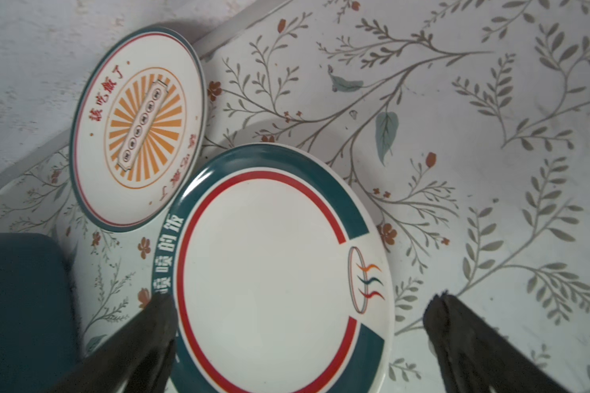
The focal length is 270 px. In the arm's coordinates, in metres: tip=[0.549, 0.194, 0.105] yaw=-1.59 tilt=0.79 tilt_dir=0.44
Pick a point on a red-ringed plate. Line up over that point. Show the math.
Red-ringed plate: at (268, 269)
Going straight down, the gripper lands at: (355, 274)
Error right in the picture ≈ -0.063 m
Error up in the picture ≈ -0.001 m
Picture right, in the arm's axes = (cos(yaw), sin(yaw)) = (cos(-1.59), sin(-1.59)) = (-0.019, -1.000)
Picture up, in the arm's axes = (-sin(yaw), cos(yaw)) = (1.000, -0.019)
Move = error right × picture right + error up × picture up = -0.063 × (-0.019, -1.000) + (-0.001) × (1.000, -0.019) = (0.000, 0.063) m
Goal = tip + move = (0.549, 0.194) + (0.000, 0.063) = (0.549, 0.257) m
Distance to move = √(0.000² + 0.063²) = 0.063 m
Lined up already (within 0.02 m)? 0.063 ≥ 0.02, so no
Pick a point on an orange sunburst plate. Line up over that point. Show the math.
Orange sunburst plate: at (140, 125)
Going straight down, the gripper lands at: (355, 274)
Error right in the picture ≈ -0.205 m
Error up in the picture ≈ 0.117 m
Picture right, in the arm's axes = (cos(yaw), sin(yaw)) = (cos(-1.59), sin(-1.59)) = (-0.019, -1.000)
Picture up, in the arm's axes = (-sin(yaw), cos(yaw)) = (1.000, -0.019)
Move = error right × picture right + error up × picture up = -0.205 × (-0.019, -1.000) + 0.117 × (1.000, -0.019) = (0.121, 0.203) m
Goal = tip + move = (0.549, 0.194) + (0.121, 0.203) = (0.670, 0.397) m
Distance to move = √(0.121² + 0.203²) = 0.236 m
Lined up already (within 0.02 m)? 0.236 ≥ 0.02, so no
